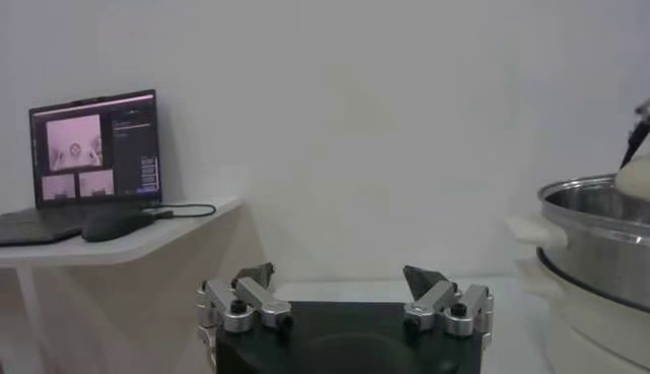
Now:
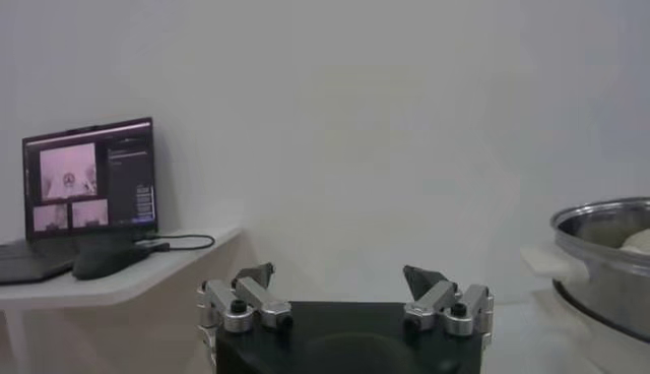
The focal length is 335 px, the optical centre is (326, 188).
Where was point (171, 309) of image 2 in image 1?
[175, 276]
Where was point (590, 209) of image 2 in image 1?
[578, 184]
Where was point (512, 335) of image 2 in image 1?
[499, 304]
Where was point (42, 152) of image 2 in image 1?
[48, 123]
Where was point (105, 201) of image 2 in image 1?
[110, 172]
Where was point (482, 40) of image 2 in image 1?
[484, 14]
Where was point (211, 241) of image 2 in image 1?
[213, 210]
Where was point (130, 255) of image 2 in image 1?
[136, 221]
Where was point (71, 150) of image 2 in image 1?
[77, 122]
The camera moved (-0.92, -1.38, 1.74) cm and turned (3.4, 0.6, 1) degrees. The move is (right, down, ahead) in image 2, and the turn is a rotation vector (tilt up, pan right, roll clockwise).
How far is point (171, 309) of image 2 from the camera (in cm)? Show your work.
In image 1: (175, 276)
Lens distortion: small
With the camera's turn undone = (175, 276) rotated by (-3.4, -0.6, -1) degrees = (170, 301)
Shift in y = 301 - 309 = -8 px, too small to triangulate
Estimated depth ~ 76.2 cm
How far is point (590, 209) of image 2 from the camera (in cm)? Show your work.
In image 1: (578, 184)
Lens distortion: small
With the camera's turn undone = (578, 184) rotated by (-3.4, -0.6, -1) degrees = (573, 200)
Shift in x = 573 - 590 = -17 px
Pixels from centre = 573 - 326 = 247 px
Depth = (focal length * move right - pixels from centre * move ahead) / shift = (335 * (-0.92) - 247 * 1.74) / (-17) = (-308.2 - 429.78) / (-17) = -737.98 / (-17) = 43.4 cm
